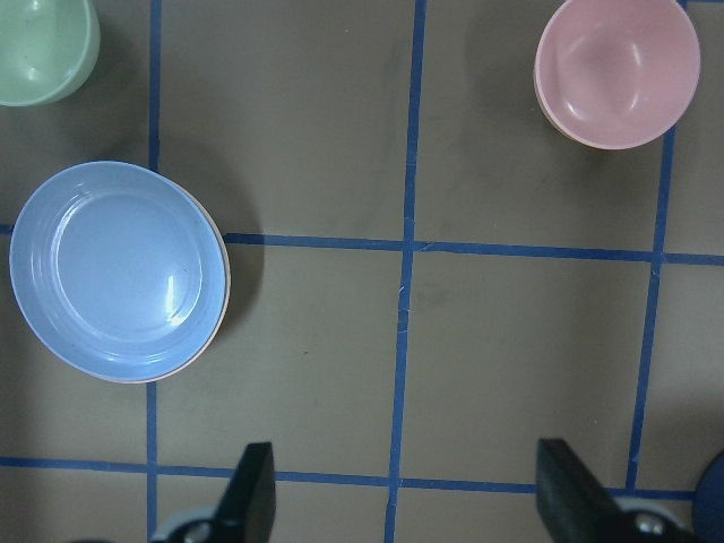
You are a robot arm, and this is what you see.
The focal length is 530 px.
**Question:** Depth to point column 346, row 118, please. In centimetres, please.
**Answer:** 49.6 cm

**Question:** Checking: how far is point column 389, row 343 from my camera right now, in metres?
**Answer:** 0.519 m

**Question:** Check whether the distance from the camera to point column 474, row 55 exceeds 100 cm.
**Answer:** no

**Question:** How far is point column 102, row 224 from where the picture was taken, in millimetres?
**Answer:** 496 mm

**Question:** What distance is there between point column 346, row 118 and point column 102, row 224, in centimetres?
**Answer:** 25.1 cm

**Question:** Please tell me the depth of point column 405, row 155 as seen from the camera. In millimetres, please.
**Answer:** 499 mm

